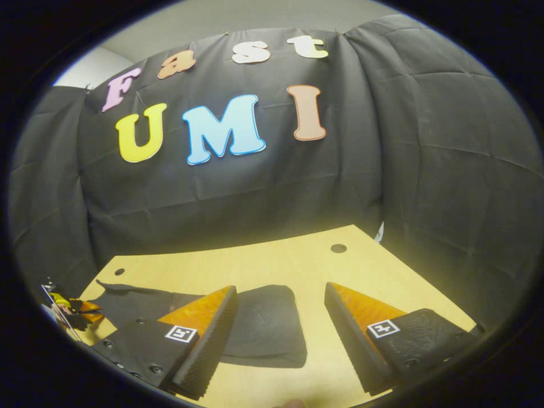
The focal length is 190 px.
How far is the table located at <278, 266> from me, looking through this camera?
Approximately 479 millimetres
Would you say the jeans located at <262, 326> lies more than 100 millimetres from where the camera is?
Yep
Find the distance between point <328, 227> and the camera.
Approximately 800 millimetres
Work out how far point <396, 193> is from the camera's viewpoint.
Approximately 634 millimetres
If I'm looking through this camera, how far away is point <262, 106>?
Approximately 627 millimetres
